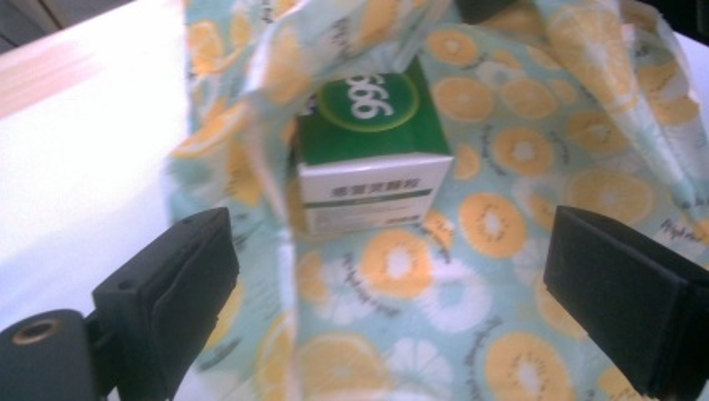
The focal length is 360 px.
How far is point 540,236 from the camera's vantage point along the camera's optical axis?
242 mm

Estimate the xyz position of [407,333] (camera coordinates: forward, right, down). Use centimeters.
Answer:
(20.7, 3.1, 7.6)

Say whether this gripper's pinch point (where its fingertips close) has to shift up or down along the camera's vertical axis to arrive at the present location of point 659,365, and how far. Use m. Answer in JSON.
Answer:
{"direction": "down", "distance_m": 0.023}

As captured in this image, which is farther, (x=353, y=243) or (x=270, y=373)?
(x=353, y=243)

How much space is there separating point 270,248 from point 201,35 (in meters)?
0.194

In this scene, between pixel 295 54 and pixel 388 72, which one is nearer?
pixel 295 54

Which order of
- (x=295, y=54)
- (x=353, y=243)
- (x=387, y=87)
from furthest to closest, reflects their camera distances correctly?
(x=353, y=243)
(x=387, y=87)
(x=295, y=54)

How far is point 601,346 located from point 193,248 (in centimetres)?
9.0

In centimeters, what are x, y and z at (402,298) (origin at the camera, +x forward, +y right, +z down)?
(21.5, 2.9, 5.9)

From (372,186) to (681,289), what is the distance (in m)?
0.137

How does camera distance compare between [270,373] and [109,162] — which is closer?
[270,373]

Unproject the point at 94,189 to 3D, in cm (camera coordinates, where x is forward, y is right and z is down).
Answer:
(23.9, -17.2, -0.7)

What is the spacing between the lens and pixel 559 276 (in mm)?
90

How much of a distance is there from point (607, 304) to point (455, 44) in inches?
11.99

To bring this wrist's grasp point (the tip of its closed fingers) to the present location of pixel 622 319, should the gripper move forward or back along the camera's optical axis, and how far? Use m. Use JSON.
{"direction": "back", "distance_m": 0.040}

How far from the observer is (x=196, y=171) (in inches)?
5.92

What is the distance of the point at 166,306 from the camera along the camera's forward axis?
0.064 meters

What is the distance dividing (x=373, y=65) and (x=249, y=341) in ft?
0.484

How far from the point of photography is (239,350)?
15.1 centimetres

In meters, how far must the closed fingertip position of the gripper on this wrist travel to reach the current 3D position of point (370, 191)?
0.080

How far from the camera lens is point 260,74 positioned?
13.5 centimetres

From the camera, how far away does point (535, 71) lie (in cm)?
31.9

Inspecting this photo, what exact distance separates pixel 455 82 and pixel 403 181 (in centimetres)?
16.1

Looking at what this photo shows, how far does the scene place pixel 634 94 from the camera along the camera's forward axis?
0.555 ft

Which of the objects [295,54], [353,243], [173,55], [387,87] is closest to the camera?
[295,54]

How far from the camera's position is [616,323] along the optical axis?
7.4 cm

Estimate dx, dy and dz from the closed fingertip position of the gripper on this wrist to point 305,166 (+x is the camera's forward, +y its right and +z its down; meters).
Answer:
(0.059, -0.033, -0.023)
